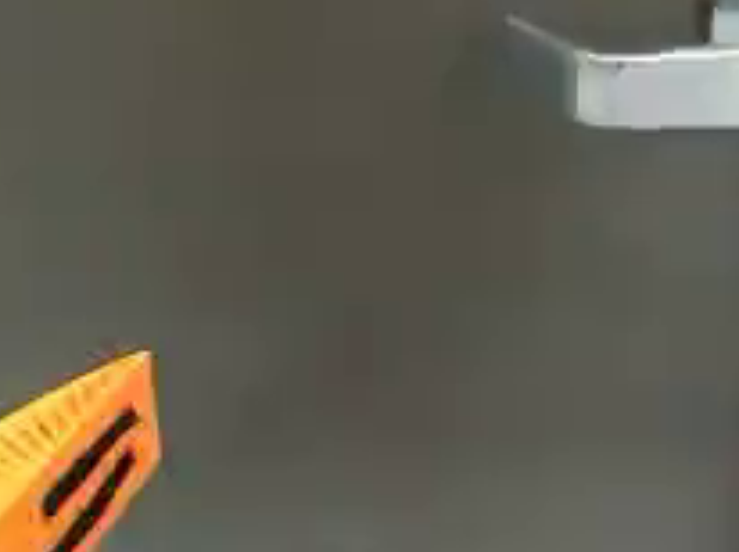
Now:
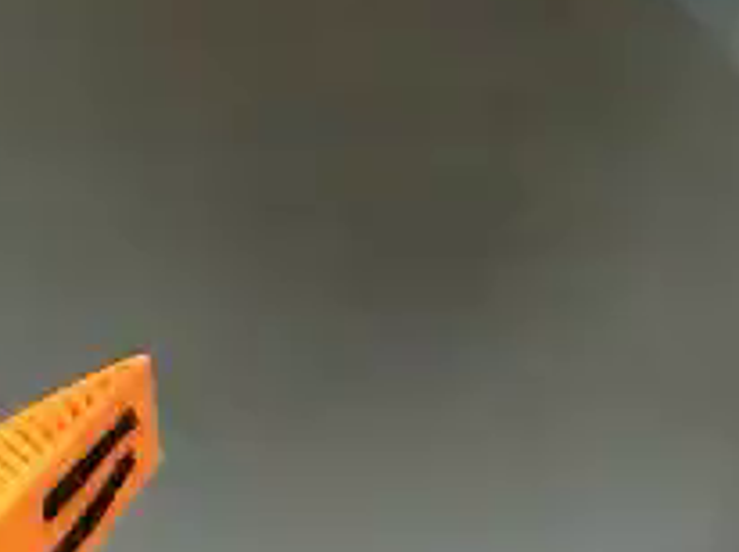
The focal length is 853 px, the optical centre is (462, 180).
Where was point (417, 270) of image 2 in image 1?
[375, 313]
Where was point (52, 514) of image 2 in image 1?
on the gripper
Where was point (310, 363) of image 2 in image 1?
[290, 403]
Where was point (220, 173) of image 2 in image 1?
[231, 230]
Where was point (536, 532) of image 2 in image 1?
out of view
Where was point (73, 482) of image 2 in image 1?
on the gripper
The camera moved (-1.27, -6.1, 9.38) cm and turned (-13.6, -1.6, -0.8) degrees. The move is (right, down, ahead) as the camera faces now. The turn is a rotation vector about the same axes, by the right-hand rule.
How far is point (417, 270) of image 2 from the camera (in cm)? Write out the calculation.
Same point in image 1: (375, 313)
Lens distortion: small
With the camera's turn undone = (375, 313) rotated by (13.6, 1.6, 0.8) degrees = (399, 108)
Shift in y = 108 - 270 = -162 px
Pixels from centre = 108 - 180 = -72 px
Depth = (focal length · move down - pixels from centre · move ahead) / shift = (853 · (-6.1) - (-72) · 9.38) / (-162) = (-5203.3 - (-675.36)) / (-162) = -4527.94 / (-162) = 28.0 cm
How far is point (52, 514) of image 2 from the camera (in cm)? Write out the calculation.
Same point in image 1: it moves with the camera, so can't triangulate
Depth ≈ 14.5 cm
